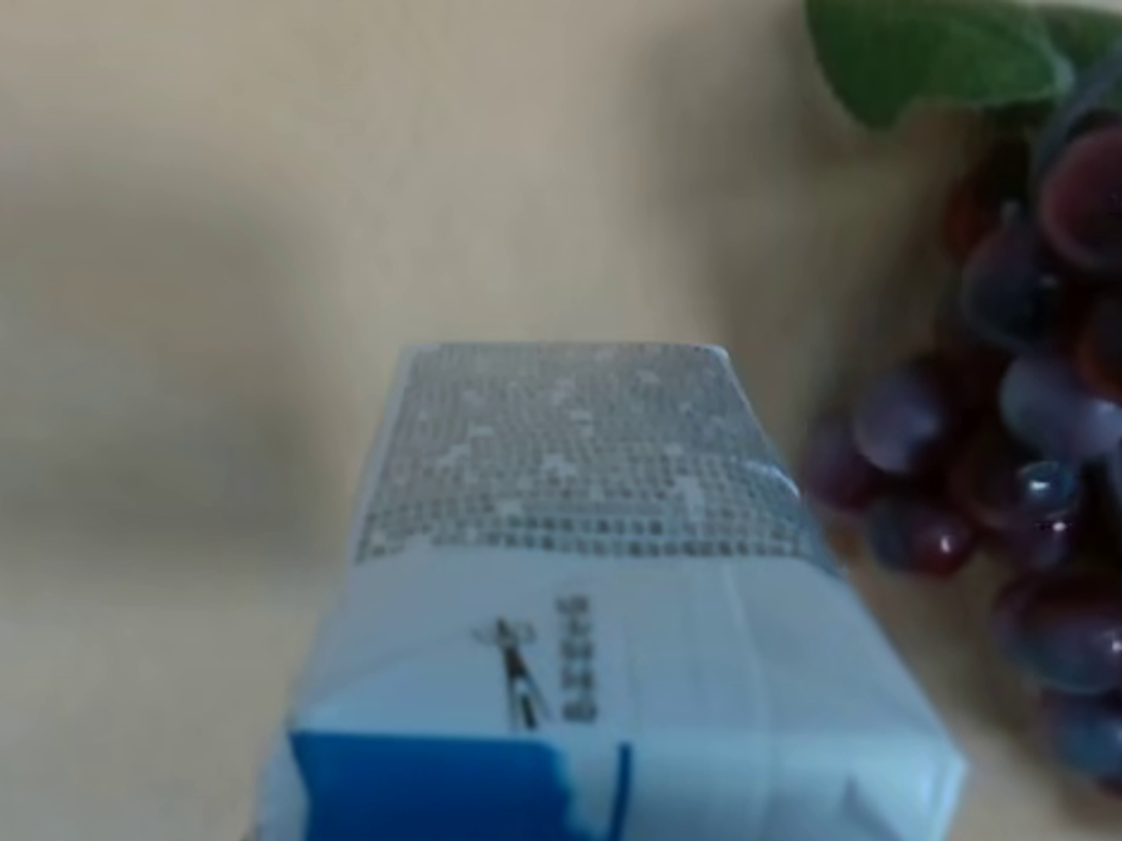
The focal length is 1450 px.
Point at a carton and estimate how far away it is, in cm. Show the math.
Pixel: (607, 792)
Endpoints: (273, 745), (953, 745)
Size in pixels = 953 - 273 = 680 px
Physical size ≈ 3.6 cm
Distance from the camera = focal length · physical size / size in pixels = 1450 · 3.6 / 680 = 7.7 cm
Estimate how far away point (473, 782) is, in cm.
7.5
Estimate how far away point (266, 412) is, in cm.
25.7
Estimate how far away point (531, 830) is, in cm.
7.6
